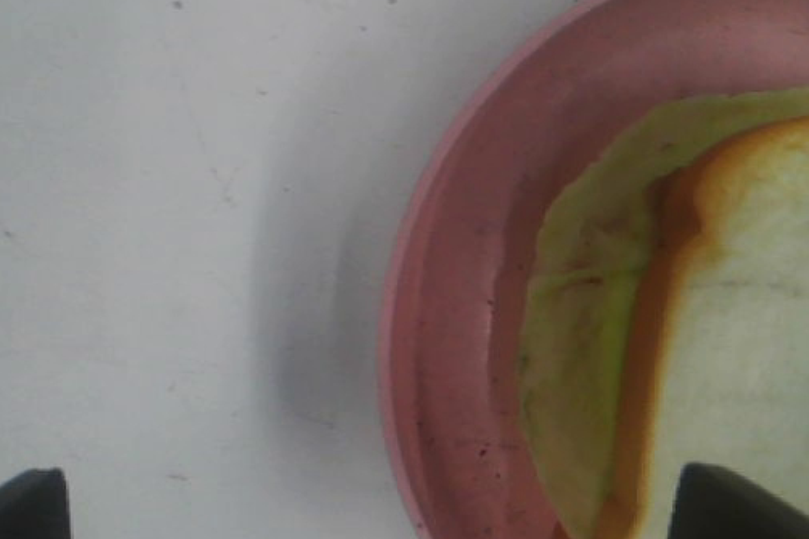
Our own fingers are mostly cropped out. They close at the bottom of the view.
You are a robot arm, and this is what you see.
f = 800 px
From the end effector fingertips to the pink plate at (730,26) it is 7 inches.
